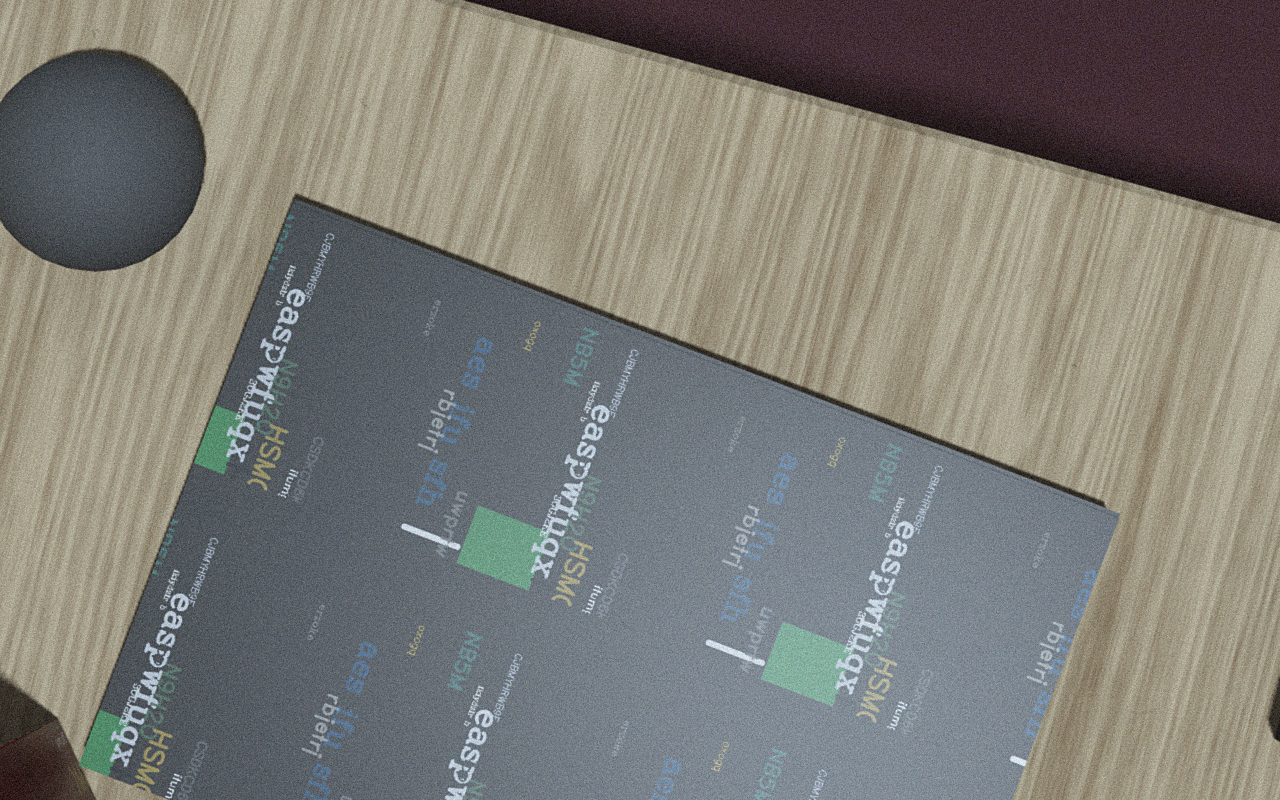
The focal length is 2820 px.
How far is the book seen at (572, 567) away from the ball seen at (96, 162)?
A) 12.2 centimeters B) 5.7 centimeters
A) 12.2 centimeters
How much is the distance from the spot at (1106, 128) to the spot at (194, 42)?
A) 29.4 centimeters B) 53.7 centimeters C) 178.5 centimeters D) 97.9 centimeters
D) 97.9 centimeters
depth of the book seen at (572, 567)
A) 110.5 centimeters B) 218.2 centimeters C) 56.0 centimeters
C) 56.0 centimeters
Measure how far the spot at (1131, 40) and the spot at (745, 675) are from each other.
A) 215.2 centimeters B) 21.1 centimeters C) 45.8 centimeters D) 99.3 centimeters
D) 99.3 centimeters
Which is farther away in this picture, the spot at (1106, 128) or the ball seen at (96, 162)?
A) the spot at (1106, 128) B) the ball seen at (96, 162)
A) the spot at (1106, 128)
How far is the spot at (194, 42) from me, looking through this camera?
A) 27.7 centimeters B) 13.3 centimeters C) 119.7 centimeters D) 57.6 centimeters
D) 57.6 centimeters
